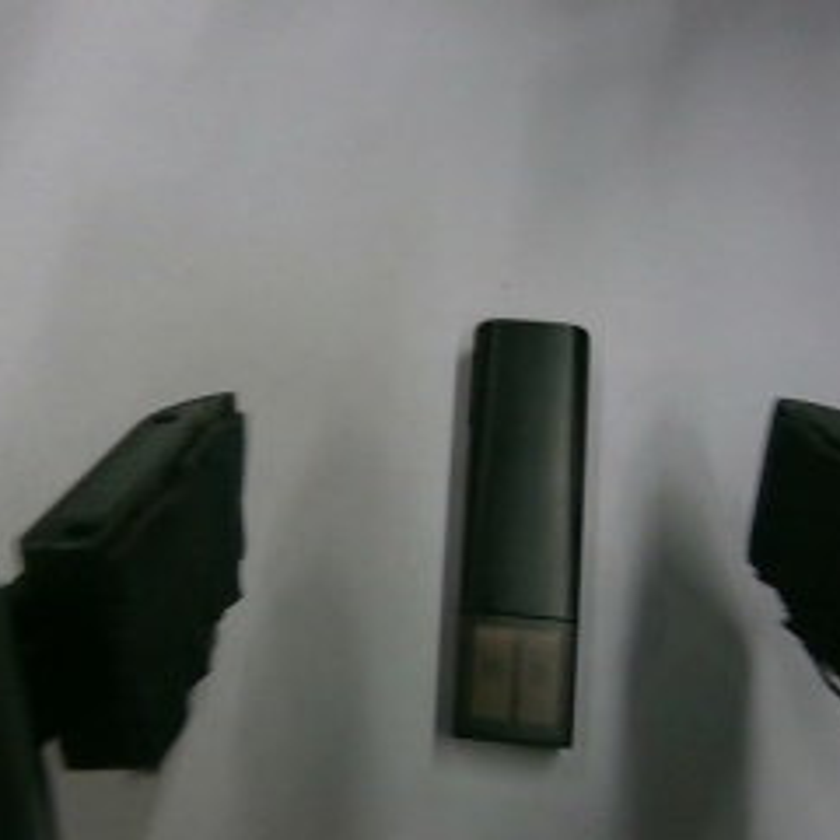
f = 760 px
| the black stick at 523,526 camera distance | 4 inches |
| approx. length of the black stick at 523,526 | 2 inches |
